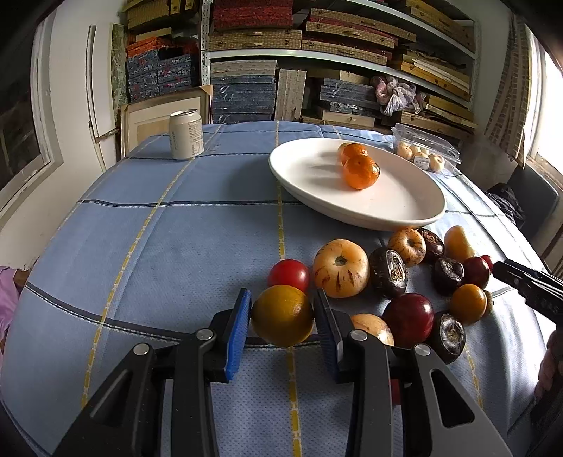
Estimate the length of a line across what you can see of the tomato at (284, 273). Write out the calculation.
Real size ≈ 2.8 cm
Endpoints: (270, 271), (309, 278)
Apparent size = sqrt((309 - 270)^2 + (278 - 271)^2) = 40 px
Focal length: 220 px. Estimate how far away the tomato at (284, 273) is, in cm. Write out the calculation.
Depth = focal length * real size / apparent size = 220 * 2.8 / 40 = 15.4 cm
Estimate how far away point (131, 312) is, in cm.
13.9
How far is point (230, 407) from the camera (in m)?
0.10
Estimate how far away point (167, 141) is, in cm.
43.2
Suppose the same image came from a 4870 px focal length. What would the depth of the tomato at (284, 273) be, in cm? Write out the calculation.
Depth = focal length * real size / apparent size = 4870 * 2.8 / 40 = 340.9 cm
